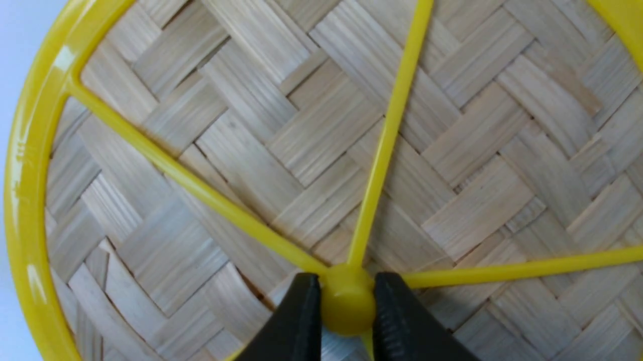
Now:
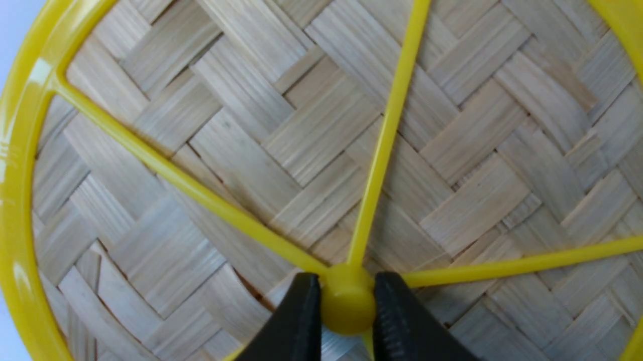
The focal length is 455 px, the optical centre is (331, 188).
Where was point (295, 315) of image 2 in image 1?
on the gripper
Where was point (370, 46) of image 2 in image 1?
moved
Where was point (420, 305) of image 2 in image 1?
on the gripper
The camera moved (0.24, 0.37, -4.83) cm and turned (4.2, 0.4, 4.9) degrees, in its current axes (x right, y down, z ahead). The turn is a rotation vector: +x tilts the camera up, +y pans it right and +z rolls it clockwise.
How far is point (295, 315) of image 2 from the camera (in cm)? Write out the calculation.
Match in image 1: it moves with the camera, so can't triangulate
Depth by eye: about 9.2 cm
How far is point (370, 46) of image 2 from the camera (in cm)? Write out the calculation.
Match in image 1: it moved, so can't triangulate
Depth by eye: about 12.7 cm
